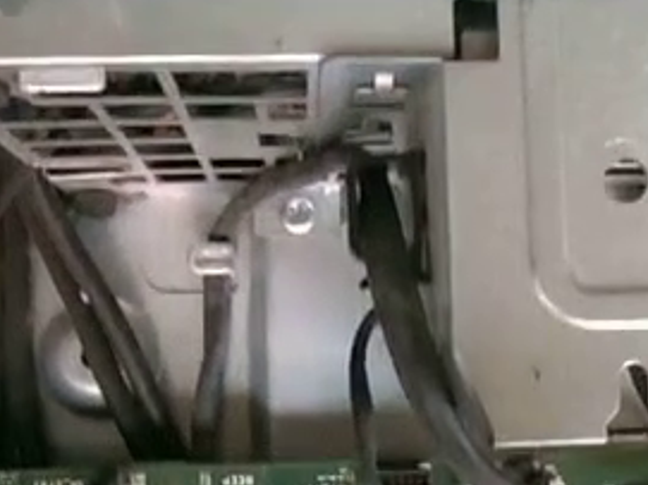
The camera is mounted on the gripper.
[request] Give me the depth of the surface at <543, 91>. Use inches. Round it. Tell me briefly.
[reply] The surface at <543, 91> sits 5 inches from the camera.
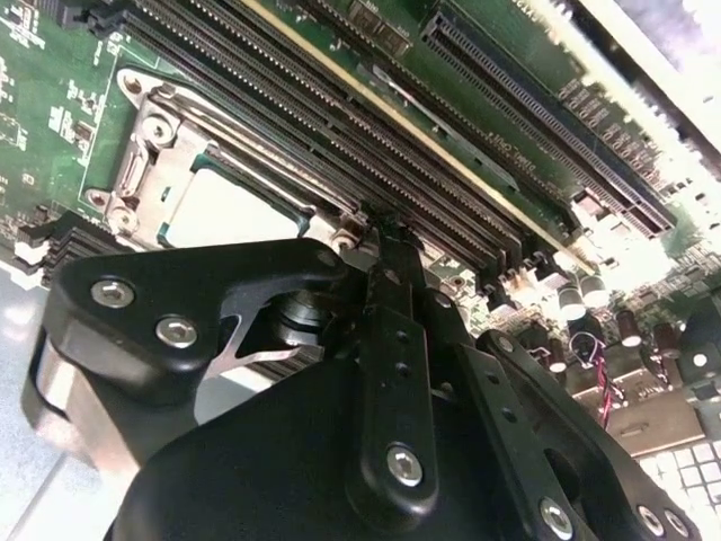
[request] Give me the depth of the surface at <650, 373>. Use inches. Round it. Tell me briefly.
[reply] The surface at <650, 373> sits 6 inches from the camera.
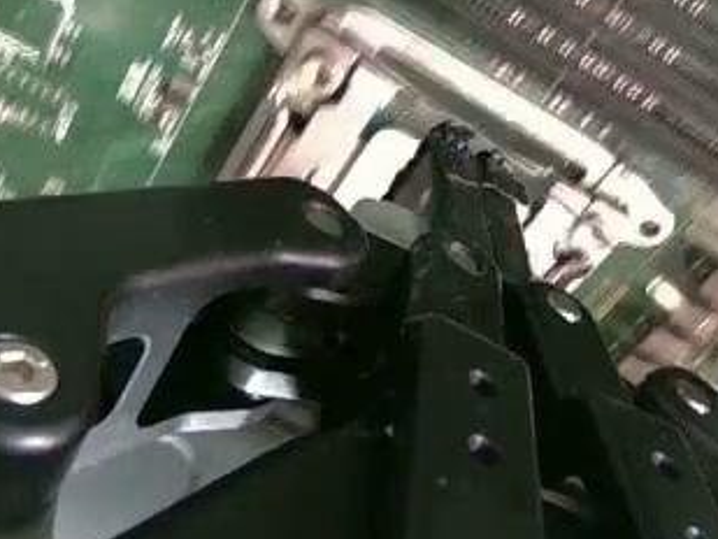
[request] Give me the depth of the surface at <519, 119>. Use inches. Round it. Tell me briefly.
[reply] The surface at <519, 119> sits 8 inches from the camera.
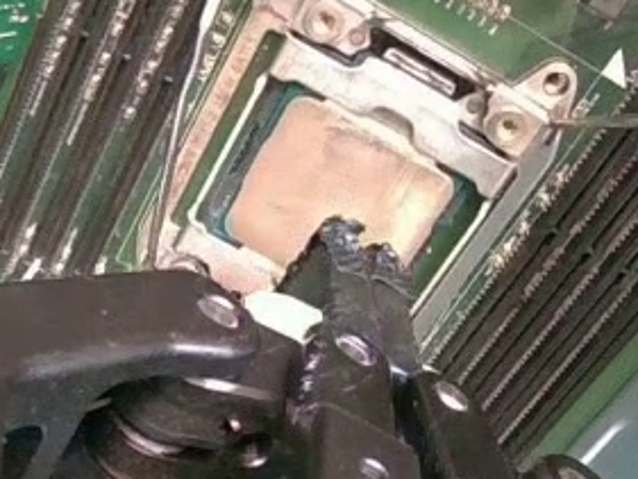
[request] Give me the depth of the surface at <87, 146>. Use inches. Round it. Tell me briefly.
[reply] The surface at <87, 146> sits 8 inches from the camera.
